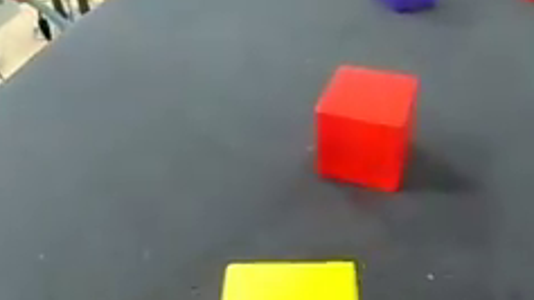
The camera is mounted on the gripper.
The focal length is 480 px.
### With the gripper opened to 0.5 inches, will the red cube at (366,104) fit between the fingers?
No

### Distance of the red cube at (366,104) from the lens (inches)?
Roughly 6 inches

